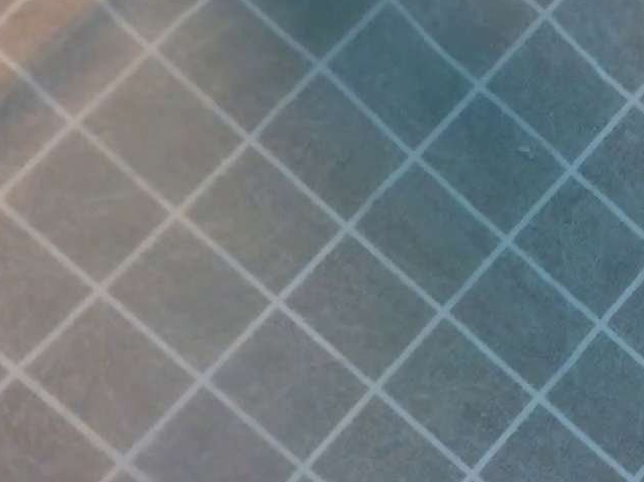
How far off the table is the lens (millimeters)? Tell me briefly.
It's 334 mm up.

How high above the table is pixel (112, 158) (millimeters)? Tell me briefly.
Its height is 0 mm.

